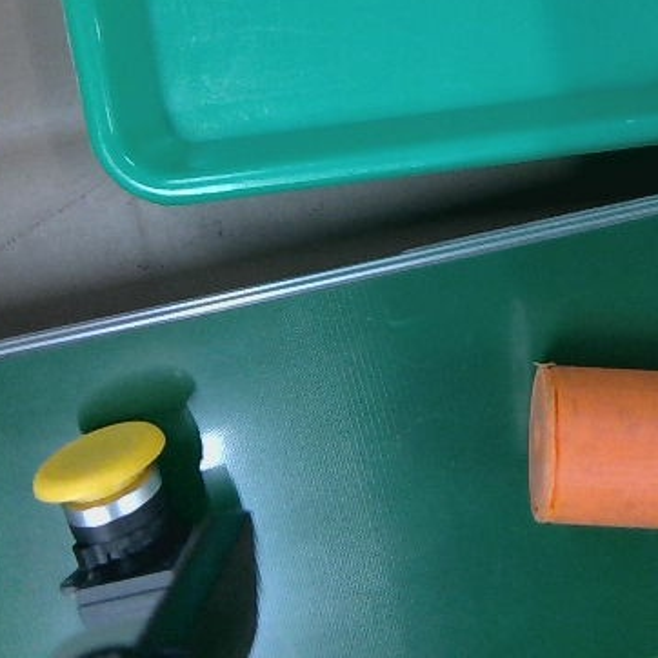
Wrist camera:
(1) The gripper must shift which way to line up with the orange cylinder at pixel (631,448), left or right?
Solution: right
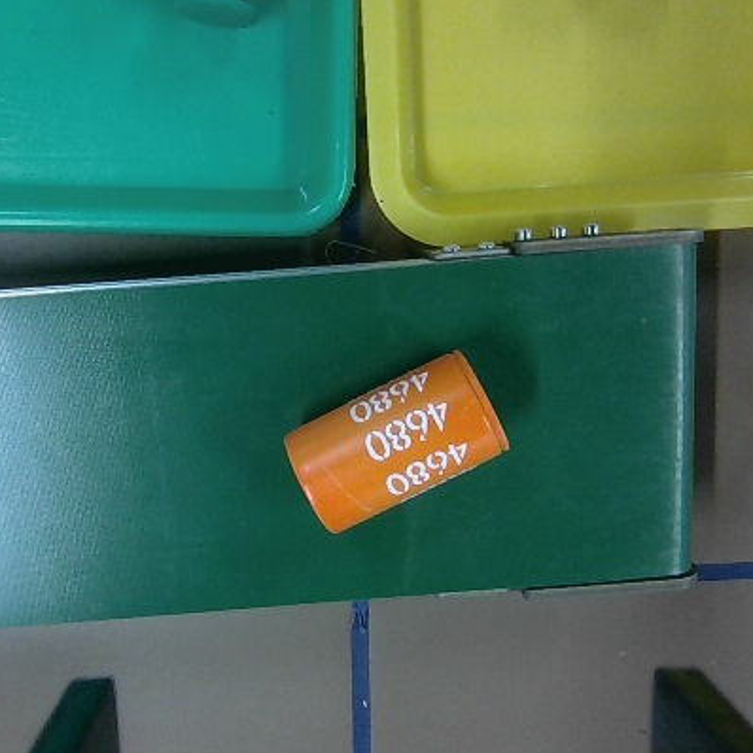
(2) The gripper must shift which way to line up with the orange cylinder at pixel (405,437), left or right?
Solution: right
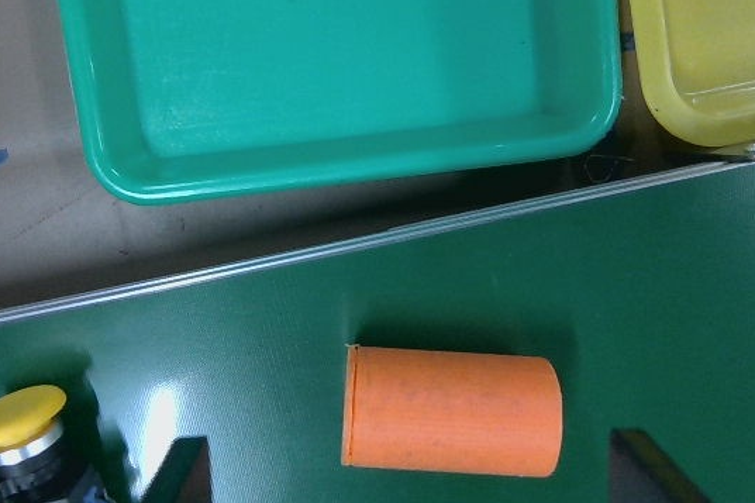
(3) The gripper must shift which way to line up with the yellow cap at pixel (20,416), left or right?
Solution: left
